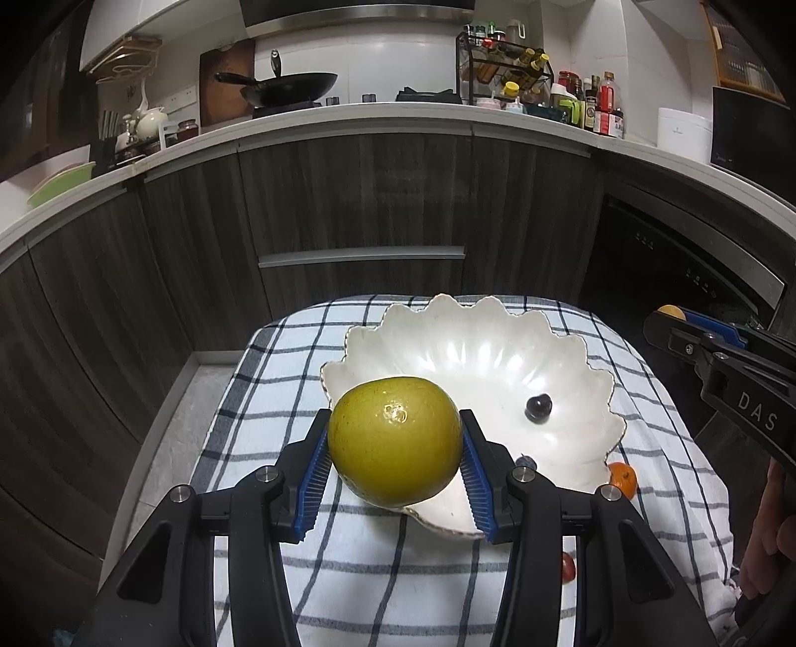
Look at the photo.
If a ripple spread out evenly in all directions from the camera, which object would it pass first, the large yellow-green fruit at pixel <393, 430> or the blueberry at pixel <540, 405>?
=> The large yellow-green fruit.
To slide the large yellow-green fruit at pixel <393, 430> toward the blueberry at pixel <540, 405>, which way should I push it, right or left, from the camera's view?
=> Right.
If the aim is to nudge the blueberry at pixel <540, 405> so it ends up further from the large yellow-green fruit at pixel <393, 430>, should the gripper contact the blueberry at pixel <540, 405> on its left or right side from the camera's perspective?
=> Left.
